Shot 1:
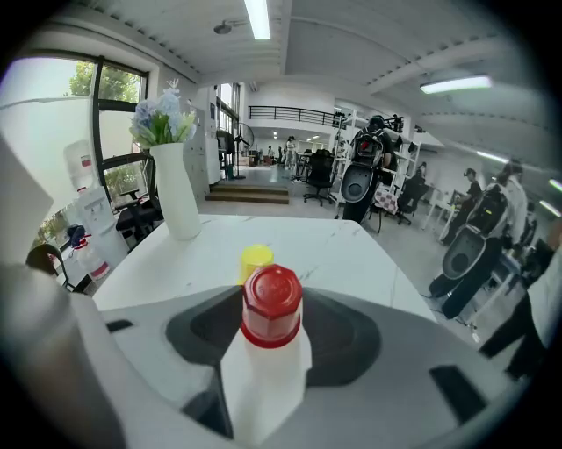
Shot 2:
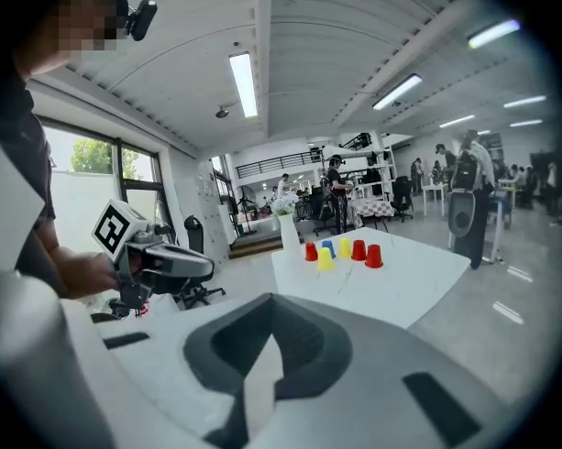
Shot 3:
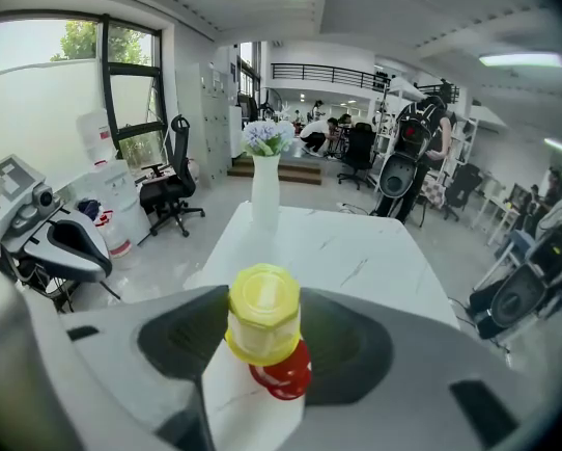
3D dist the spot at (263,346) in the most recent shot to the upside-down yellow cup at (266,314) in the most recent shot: 4 centimeters
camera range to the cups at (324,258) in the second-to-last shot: 55 centimeters
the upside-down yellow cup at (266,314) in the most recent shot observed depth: 9 centimeters
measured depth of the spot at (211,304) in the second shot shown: 153 centimeters
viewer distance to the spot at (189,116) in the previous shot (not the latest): 173 centimeters
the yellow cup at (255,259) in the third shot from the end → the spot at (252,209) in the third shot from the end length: 223 centimeters
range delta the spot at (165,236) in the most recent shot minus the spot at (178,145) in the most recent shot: 25 centimeters
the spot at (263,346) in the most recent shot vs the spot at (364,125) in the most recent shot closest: the spot at (263,346) in the most recent shot
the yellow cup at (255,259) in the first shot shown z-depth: 18 centimeters
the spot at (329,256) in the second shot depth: 56 centimeters
